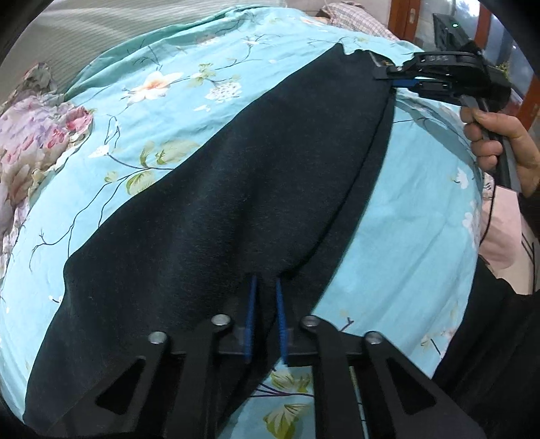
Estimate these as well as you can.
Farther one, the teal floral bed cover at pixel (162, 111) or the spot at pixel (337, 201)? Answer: Comparing how far the teal floral bed cover at pixel (162, 111) and the spot at pixel (337, 201) are from the camera, the farther is the teal floral bed cover at pixel (162, 111).
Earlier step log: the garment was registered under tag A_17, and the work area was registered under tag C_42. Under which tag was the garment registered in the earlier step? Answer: The garment was registered under tag A_17.
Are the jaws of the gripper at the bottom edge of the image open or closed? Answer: The jaws appear to be slightly open, with a narrow gap between their tips.
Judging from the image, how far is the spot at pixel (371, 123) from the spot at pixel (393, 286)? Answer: The estimated distance from the spot at pixel (393, 286) to the spot at pixel (371, 123) is 15.0 cm.
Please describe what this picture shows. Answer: A dark garment lies on a light blue floral cover, with the jaws of a gripper at the bottom of the view and a hand holding another black gripper device at the upper right, near the far end of the garment.
